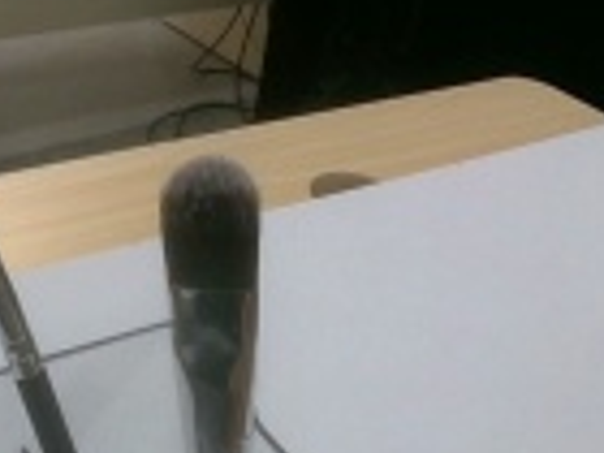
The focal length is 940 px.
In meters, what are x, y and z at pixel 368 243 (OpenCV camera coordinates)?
(0.027, 0.008, 0.420)

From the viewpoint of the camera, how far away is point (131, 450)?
0.189 meters

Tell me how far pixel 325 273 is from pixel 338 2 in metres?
1.139

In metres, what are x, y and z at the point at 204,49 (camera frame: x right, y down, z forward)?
(-0.234, -0.413, 2.197)

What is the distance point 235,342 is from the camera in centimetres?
17.9

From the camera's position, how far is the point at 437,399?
34.2cm

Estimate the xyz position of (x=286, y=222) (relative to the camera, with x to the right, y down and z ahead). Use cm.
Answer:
(-0.8, -0.2, 42.1)

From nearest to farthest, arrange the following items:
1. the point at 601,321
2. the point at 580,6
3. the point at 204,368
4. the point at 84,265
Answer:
the point at 204,368
the point at 84,265
the point at 601,321
the point at 580,6

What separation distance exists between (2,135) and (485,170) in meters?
1.426

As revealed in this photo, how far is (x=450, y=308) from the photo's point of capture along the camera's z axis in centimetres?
39.3

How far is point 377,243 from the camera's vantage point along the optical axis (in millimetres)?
422

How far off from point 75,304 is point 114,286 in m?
0.019

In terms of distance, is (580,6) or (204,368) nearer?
(204,368)

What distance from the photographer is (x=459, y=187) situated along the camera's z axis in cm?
48.4

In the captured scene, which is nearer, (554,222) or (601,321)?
(601,321)

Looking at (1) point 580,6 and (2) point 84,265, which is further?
(1) point 580,6

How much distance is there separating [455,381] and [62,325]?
14.4 cm

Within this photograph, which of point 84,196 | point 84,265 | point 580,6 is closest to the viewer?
point 84,265

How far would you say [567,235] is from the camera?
1.531 ft

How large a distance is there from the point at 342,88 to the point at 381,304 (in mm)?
1218

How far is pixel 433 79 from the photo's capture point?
1.542m

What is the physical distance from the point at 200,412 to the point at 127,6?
1625 millimetres

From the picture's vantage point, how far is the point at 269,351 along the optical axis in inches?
13.45
